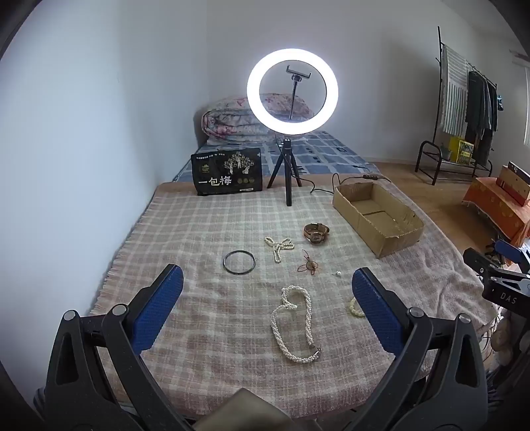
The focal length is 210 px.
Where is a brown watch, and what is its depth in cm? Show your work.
Position in the image: (315, 232)
Edges: (303, 233), (328, 233)
Apparent span = 328 - 303 = 25 px
Actual span: about 6.2 cm
Depth = focal length * actual span / apparent span = 210 * 6.2 / 25 = 52.1 cm
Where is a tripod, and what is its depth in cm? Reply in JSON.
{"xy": [286, 157], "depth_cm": 62.6}
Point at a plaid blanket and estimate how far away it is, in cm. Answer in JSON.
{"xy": [216, 346], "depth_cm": 27.5}
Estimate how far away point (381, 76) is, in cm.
144.6
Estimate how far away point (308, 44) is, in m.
1.327
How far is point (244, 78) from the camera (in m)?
1.494
